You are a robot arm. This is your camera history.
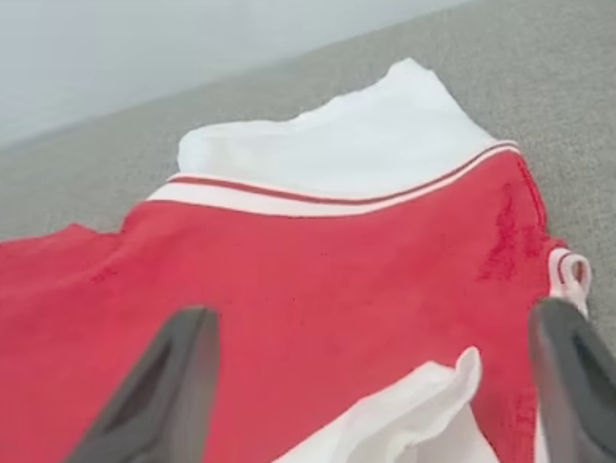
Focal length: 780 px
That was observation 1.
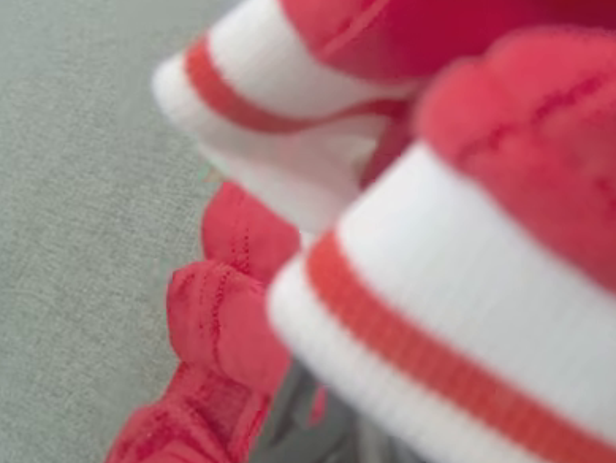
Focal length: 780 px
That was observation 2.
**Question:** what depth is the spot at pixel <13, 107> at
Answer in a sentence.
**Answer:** The camera is separated from the spot at pixel <13, 107> by 16.9 in.

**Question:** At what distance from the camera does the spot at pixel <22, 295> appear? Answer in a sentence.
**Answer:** The estimated depth of the spot at pixel <22, 295> from the camera is 13.3 in.

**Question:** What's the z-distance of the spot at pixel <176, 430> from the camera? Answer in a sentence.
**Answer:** The distance between the lens and the spot at pixel <176, 430> is 9.8 in.

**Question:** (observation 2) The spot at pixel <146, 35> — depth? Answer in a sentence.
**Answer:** The estimated depth of the spot at pixel <146, 35> from the camera is 15.9 in.

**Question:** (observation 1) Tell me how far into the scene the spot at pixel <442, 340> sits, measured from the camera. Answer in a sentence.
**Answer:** Along the camera's viewing axis, the spot at pixel <442, 340> is 9.2 in out.

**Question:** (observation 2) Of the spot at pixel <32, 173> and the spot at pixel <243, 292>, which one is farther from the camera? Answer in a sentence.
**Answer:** Comparing the spot at pixel <243, 292> with the spot at pixel <32, 173>, the object at greater depth is the spot at pixel <32, 173>.

